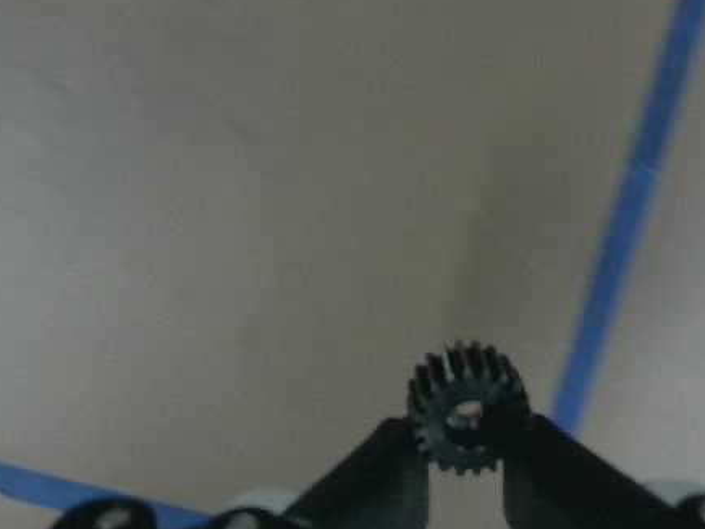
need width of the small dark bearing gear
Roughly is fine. The real-world width of the small dark bearing gear is close to 2 cm.
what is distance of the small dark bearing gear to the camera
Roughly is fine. From where the picture was taken, the small dark bearing gear is about 13 cm away.
